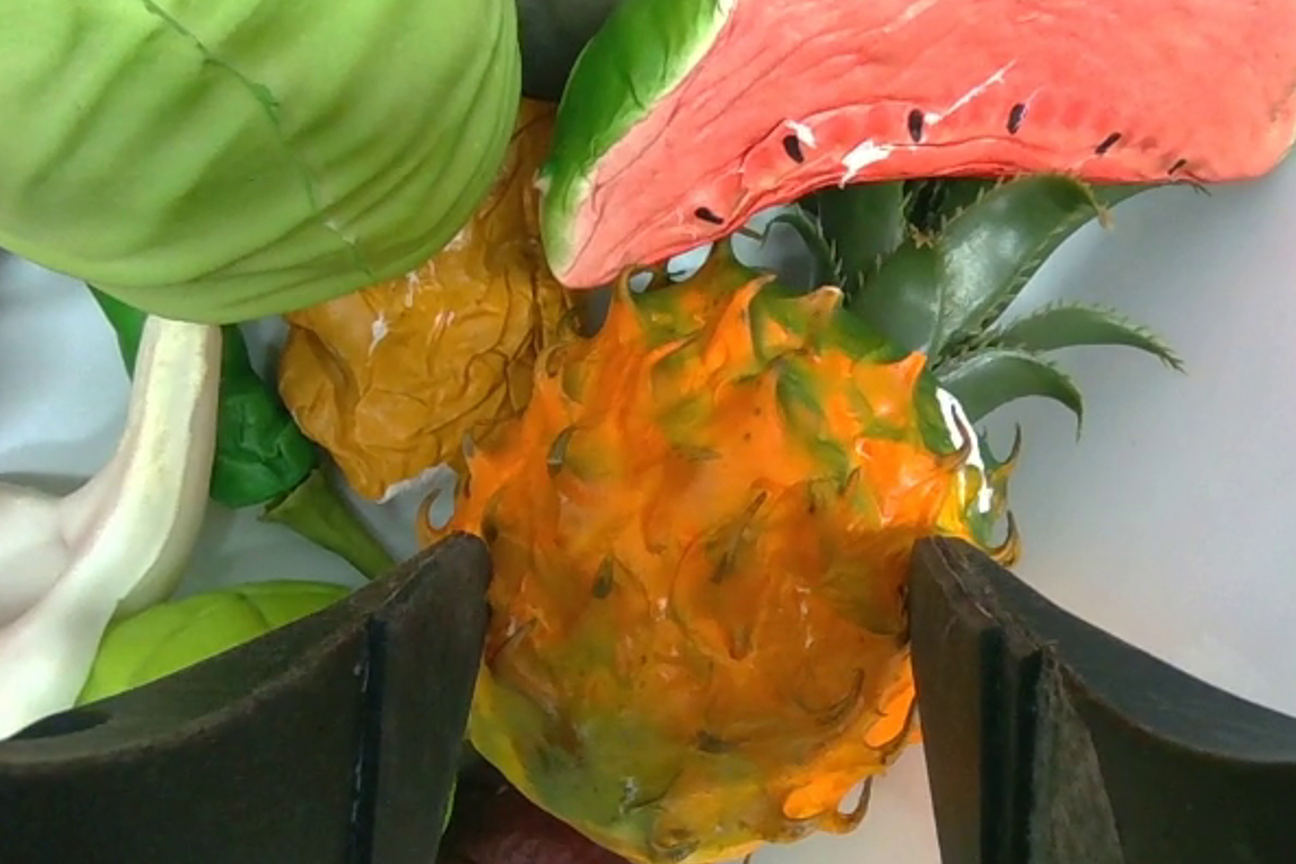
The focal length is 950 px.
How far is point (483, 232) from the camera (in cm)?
18.8
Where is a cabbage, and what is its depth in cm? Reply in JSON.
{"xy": [188, 94], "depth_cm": 10.3}
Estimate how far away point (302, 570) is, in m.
0.198
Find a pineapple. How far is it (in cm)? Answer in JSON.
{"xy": [734, 457], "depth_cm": 13.3}
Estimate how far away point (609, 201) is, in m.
0.153
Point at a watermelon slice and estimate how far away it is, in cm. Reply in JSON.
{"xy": [836, 46], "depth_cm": 14.8}
